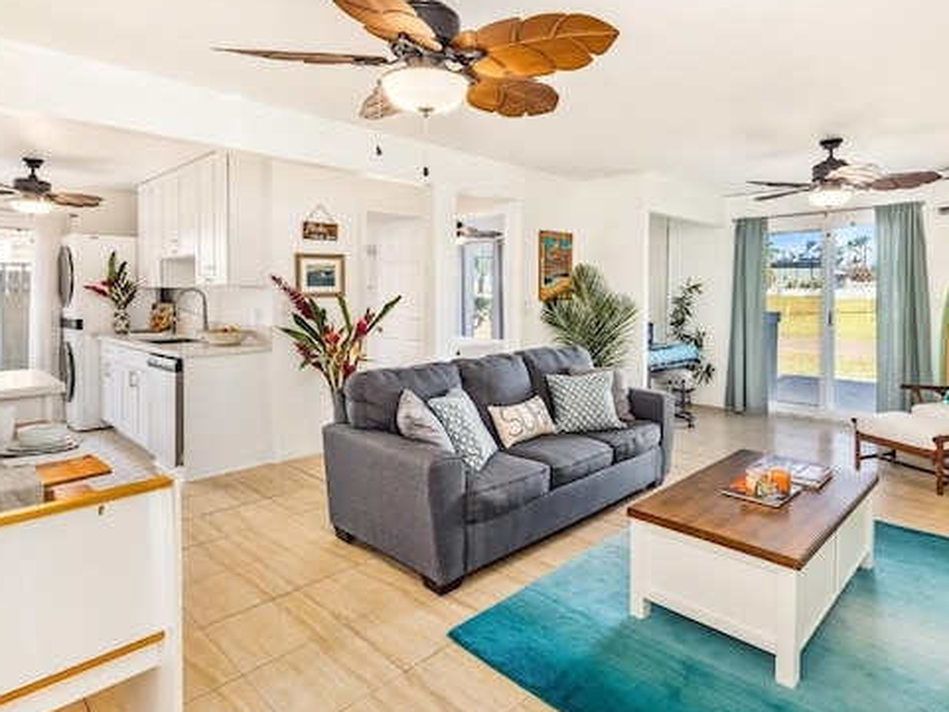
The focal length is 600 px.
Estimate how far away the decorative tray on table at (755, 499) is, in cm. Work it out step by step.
Endpoints: (722, 495), (802, 491)
True size ≈ 35.0 cm
Size in pixels = √((802 − 722)² + (495 − 491)²) = 80 px
Distance = focal length × true size / size in pixels = 600 × 35.0 / 80 = 262.5 cm
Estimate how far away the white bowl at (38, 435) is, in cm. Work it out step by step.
Endpoints: (15, 437), (68, 433)
True size ≈ 16.3 cm
Size in pixels = √((68 − 15)² + (437 − 433)²) = 53 px
Distance = focal length × true size / size in pixels = 600 × 16.3 / 53 = 184.5 cm
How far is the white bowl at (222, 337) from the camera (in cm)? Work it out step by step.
Endpoints: (202, 337), (246, 337)
True size ≈ 35.4 cm
Size in pixels = 246 − 202 = 44 px
Distance = focal length × true size / size in pixels = 600 × 35.4 / 44 = 482.7 cm
